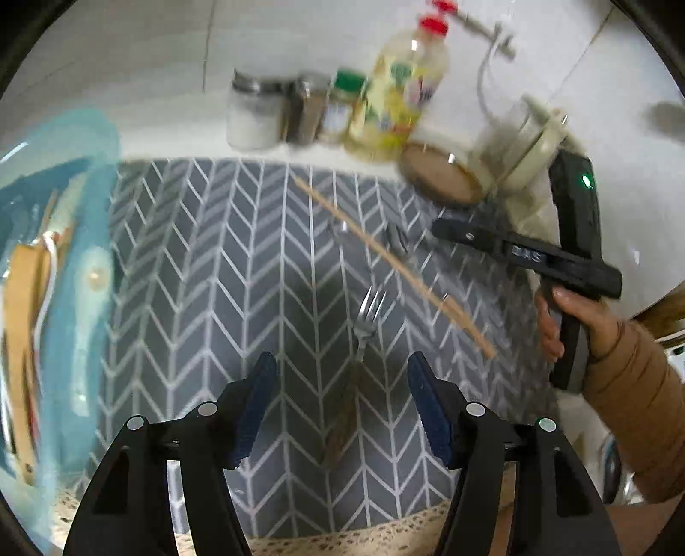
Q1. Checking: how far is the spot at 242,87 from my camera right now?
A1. 20.7 cm

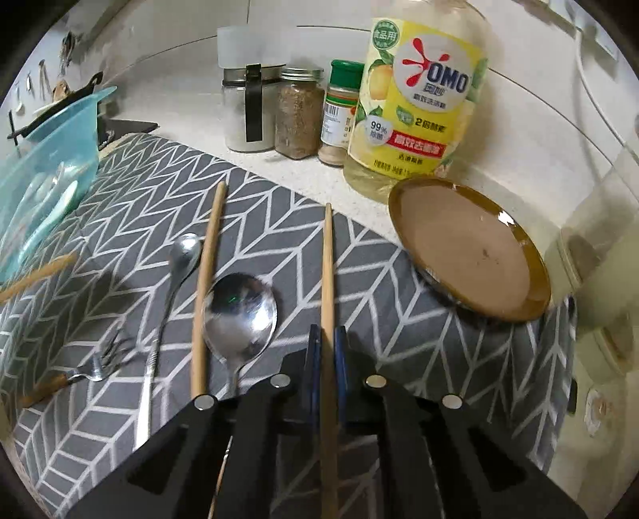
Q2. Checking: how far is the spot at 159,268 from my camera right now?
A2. 14.0 cm

